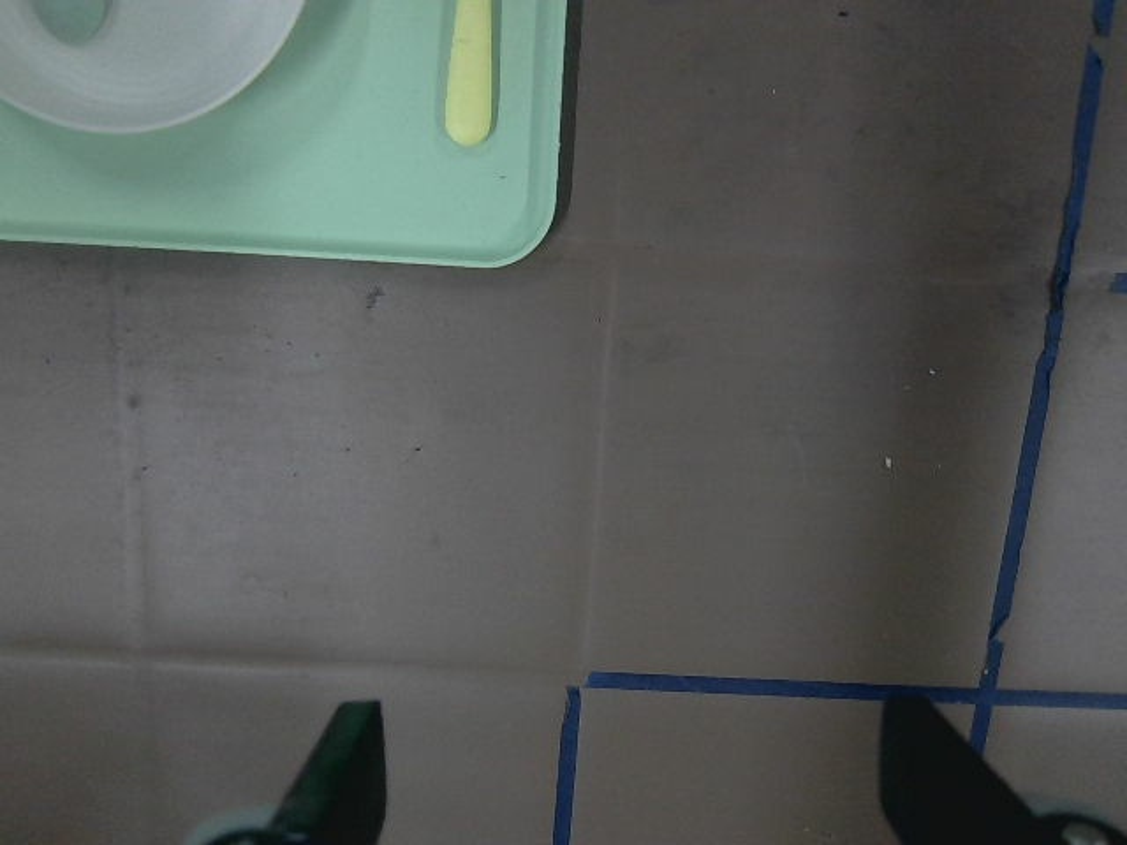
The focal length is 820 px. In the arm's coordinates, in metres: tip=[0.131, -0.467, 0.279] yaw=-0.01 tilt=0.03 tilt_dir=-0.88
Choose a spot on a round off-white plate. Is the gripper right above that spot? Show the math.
Round off-white plate: pixel (162, 62)
Where the gripper would land: (583, 469)
Gap right in the image ≈ -0.194 m
Gap up in the image ≈ 0.204 m
Image right, in the arm's axes = (cos(yaw), sin(yaw)) = (cos(-0.01), sin(-0.01)) = (1.000, -0.010)
Image up, in the arm's axes = (-sin(yaw), cos(yaw)) = (0.010, 1.000)
Move = gap right × image right + gap up × image up = -0.194 × (1.000, -0.010) + 0.204 × (0.010, 1.000) = (-0.192, 0.206) m
Goal = tip + move = (0.131, -0.467) + (-0.192, 0.206) = (-0.061, -0.261) m
Length of the move = √((-0.192)² + 0.206²) = 0.282 m
Lined up (within 0.02 m)? 0.282 ≥ 0.02, so no
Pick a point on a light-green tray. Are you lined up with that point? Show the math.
Light-green tray: pixel (330, 159)
Where the gripper would land: (583, 469)
Gap right in the image ≈ -0.120 m
Gap up in the image ≈ 0.159 m
Image right, in the arm's axes = (cos(yaw), sin(yaw)) = (cos(-0.01), sin(-0.01)) = (1.000, -0.010)
Image up, in the arm's axes = (-sin(yaw), cos(yaw)) = (0.010, 1.000)
Move = gap right × image right + gap up × image up = -0.120 × (1.000, -0.010) + 0.159 × (0.010, 1.000) = (-0.118, 0.160) m
Goal = tip + move = (0.131, -0.467) + (-0.118, 0.160) = (0.013, -0.307) m
Length of the move = √((-0.118)² + 0.160²) = 0.199 m
Lined up (within 0.02 m)? 0.199 ≥ 0.02, so no
